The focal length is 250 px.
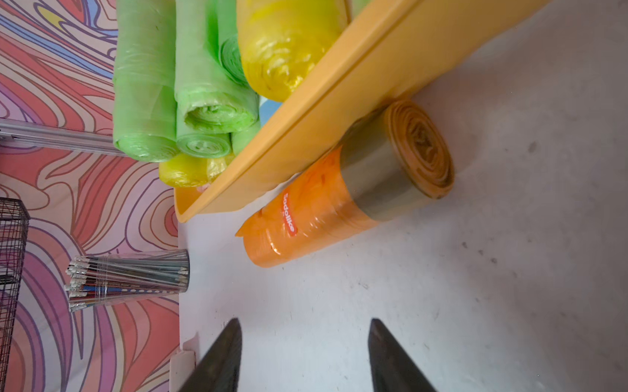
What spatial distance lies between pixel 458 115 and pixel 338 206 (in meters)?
0.07

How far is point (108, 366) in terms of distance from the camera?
50.8 centimetres

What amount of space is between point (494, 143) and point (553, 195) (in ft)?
0.09

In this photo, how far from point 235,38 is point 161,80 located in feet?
0.35

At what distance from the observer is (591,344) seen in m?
0.09

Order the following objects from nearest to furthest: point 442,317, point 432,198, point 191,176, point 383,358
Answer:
1. point 383,358
2. point 432,198
3. point 442,317
4. point 191,176

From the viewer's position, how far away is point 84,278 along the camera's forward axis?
1.321 feet

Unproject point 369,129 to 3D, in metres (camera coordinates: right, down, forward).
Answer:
(0.023, -0.026, 0.107)

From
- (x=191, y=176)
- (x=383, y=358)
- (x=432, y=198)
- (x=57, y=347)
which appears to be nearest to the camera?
(x=383, y=358)

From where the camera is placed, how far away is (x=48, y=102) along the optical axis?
1.643 feet

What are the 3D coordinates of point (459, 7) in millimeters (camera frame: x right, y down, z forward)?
(40, -49, 70)

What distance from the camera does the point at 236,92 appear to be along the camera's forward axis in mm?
162

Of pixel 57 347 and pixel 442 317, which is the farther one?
pixel 57 347

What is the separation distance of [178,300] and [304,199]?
57.5 centimetres

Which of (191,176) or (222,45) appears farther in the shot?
(191,176)

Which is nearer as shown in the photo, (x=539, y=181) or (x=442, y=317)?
(x=539, y=181)

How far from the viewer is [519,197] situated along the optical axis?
10.0 cm

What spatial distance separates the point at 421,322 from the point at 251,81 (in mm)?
134

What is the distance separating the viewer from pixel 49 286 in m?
0.49

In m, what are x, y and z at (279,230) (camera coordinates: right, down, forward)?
(-0.023, 0.021, 0.164)

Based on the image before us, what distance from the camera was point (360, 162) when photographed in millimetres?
109

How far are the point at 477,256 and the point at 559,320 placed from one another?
0.03 meters

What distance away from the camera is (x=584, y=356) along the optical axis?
87 millimetres
